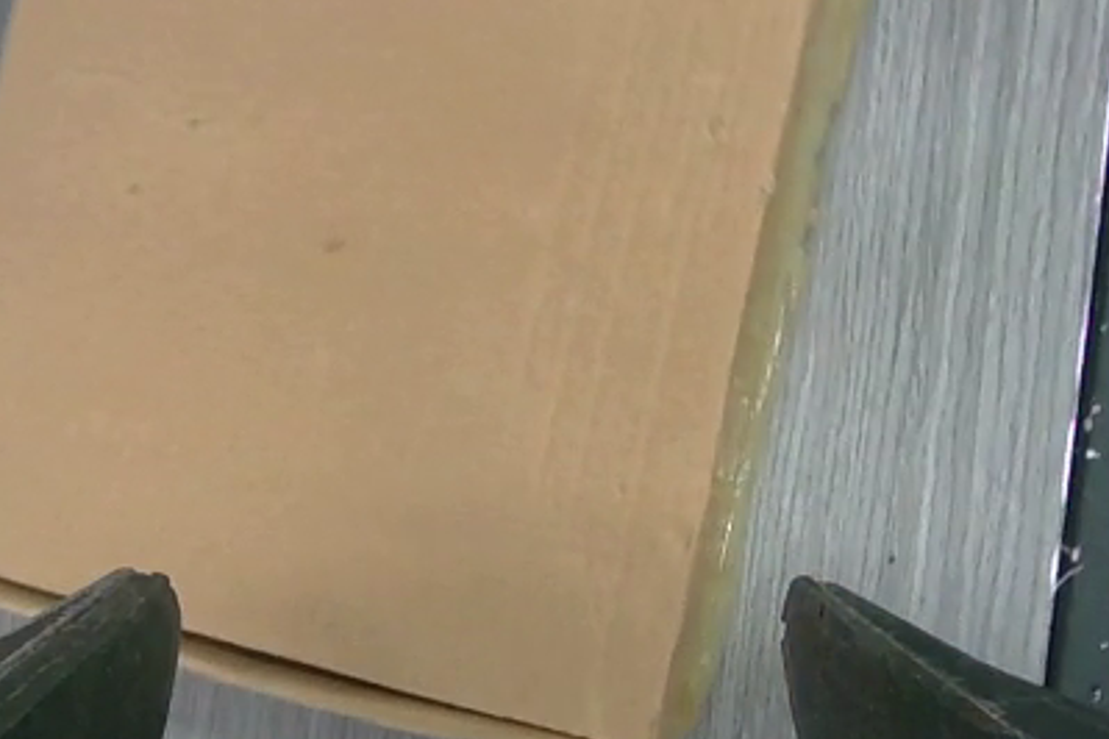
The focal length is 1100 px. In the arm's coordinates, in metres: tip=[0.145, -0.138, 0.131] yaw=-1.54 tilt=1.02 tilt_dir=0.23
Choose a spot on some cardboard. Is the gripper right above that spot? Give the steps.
Cardboard: at (368, 309)
Spot straight below the gripper: (574, 600)
Error right in the picture ≈ -0.041 m
Error up in the picture ≈ 0.058 m
Picture right, in the arm's axes = (cos(yaw), sin(yaw)) = (cos(-1.54), sin(-1.54)) = (0.031, -1.000)
Picture up, in the arm's axes = (-sin(yaw), cos(yaw)) = (1.000, 0.031)
Move = error right × picture right + error up × picture up = -0.041 × (0.031, -1.000) + 0.058 × (1.000, 0.031) = (0.057, 0.043) m
Goal = tip + move = (0.145, -0.138) + (0.057, 0.043) = (0.202, -0.095) m
Length of the move = √(0.057² + 0.043²) = 0.071 m
Lined up (within 0.02 m)? 0.071 ≥ 0.02, so no
